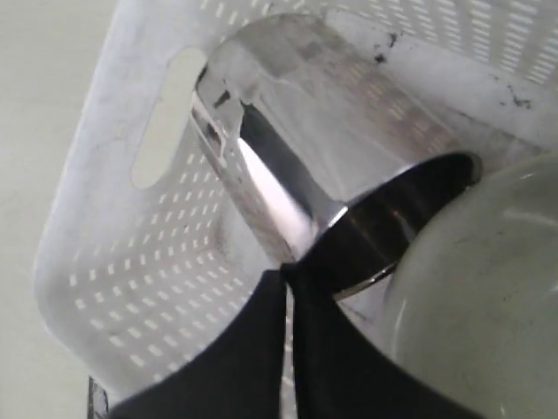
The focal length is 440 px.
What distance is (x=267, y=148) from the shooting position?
12.7cm

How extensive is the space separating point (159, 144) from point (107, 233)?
86 millimetres

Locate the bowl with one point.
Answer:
(483, 290)

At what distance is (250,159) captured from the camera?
0.130 meters

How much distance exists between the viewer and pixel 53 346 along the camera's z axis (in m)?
0.284

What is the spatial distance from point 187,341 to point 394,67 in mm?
132

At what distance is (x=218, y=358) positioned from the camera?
0.073 meters

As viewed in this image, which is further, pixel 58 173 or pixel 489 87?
pixel 58 173

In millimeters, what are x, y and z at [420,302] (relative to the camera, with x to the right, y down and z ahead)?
(41, 27, 130)

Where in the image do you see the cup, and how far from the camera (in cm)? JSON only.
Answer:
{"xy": [297, 140], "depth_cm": 12.3}

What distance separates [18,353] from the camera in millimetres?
302

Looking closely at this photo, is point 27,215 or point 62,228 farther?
point 27,215

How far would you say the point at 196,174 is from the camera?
0.586 feet

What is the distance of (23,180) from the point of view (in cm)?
27.9

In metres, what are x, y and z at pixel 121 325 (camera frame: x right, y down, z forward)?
(-0.053, 0.039, 0.149)

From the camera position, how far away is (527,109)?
15.7 centimetres

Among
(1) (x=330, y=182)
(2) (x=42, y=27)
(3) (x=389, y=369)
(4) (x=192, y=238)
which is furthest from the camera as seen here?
(2) (x=42, y=27)

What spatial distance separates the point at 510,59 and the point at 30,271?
0.950ft

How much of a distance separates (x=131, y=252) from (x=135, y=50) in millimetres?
82
